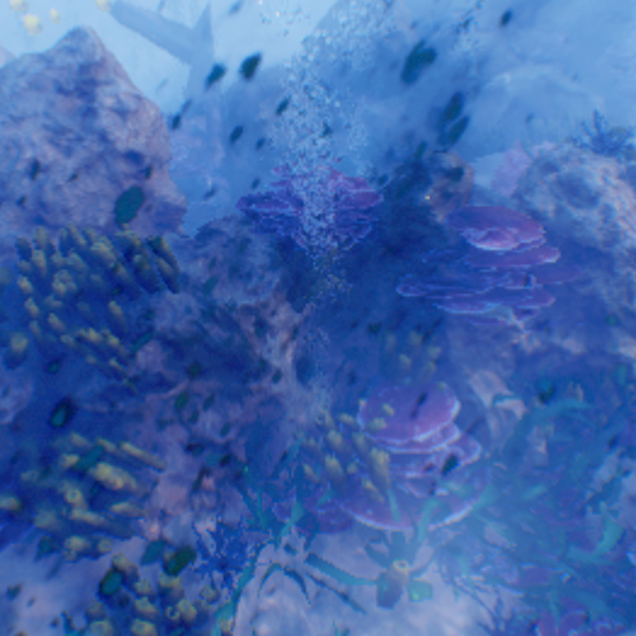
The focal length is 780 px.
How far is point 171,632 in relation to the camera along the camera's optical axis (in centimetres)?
568

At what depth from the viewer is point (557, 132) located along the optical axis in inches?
640

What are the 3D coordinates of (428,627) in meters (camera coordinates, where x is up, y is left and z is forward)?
(-2.54, -0.90, 6.96)

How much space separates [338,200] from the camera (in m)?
7.41

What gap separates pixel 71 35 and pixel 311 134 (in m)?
8.86

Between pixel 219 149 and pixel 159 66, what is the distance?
27901mm

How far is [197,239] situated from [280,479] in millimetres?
2593

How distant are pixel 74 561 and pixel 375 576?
8.58ft

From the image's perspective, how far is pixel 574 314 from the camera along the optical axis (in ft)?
27.8

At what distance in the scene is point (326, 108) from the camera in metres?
17.4

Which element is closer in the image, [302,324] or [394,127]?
[302,324]

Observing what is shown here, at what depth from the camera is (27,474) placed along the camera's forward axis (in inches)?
273

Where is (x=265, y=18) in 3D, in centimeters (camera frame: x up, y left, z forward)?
(2000, 351, 4932)

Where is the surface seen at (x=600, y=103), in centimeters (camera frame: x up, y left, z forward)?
(518, -668, 1832)

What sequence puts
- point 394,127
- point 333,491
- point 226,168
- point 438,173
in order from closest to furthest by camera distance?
point 333,491, point 438,173, point 226,168, point 394,127

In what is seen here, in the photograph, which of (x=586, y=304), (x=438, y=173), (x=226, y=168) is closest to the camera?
(x=438, y=173)

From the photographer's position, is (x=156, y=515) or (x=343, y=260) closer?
(x=156, y=515)

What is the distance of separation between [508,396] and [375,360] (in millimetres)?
1449

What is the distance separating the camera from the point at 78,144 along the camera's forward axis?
8.03 metres

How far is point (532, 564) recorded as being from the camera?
292 inches

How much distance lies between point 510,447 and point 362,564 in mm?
1802

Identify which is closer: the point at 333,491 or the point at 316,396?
the point at 333,491

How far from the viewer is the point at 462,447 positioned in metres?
7.65
